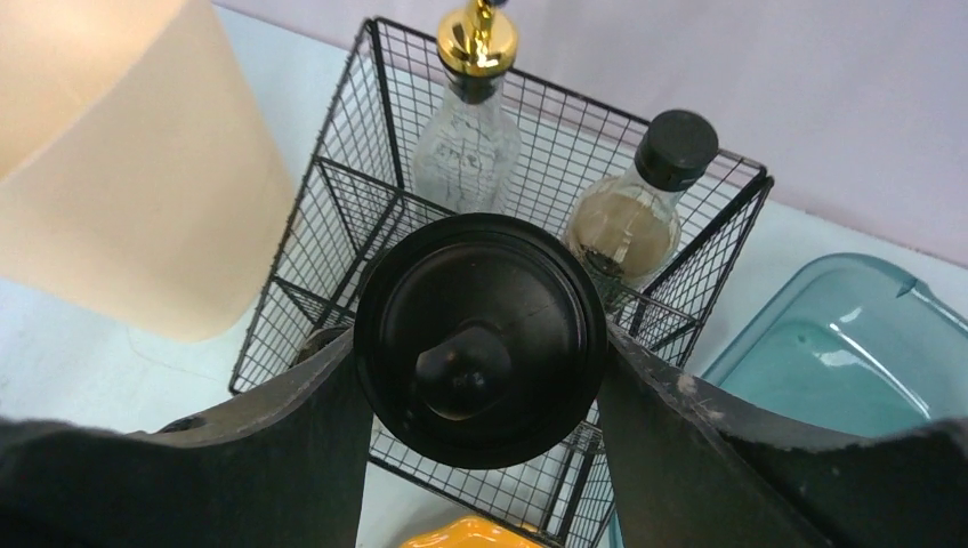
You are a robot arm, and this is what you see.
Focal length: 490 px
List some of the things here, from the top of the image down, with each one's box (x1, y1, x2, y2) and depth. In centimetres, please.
glass bottle gold spout: [437, 0, 518, 78], 20.6 cm
teal plastic container: [703, 253, 968, 437], 47.8 cm

